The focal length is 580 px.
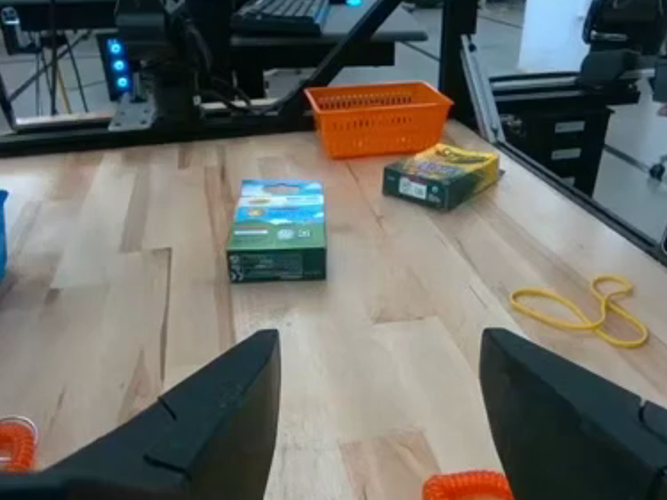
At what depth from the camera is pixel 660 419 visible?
0.07 m

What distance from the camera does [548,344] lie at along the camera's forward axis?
0.35 m

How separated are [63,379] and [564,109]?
2.428ft

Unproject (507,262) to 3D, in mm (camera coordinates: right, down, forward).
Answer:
(133, 9, 441)

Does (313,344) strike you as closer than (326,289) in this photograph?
Yes

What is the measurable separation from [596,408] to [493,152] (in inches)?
24.76

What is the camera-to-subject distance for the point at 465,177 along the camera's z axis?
53.8cm

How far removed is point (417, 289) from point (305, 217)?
0.11 metres

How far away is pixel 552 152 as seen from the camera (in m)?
0.84

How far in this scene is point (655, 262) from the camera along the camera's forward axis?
43.5 cm

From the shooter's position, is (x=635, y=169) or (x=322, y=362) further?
(x=635, y=169)

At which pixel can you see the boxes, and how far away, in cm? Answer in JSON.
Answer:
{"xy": [276, 228], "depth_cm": 44.1}

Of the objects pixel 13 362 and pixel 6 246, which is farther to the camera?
pixel 6 246

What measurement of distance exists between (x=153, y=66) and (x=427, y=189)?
38.1 cm

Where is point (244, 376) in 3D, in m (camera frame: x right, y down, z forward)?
(-0.013, 0.018, 0.082)

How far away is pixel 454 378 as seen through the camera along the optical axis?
327mm

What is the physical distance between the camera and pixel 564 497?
0.252ft

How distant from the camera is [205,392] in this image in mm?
76
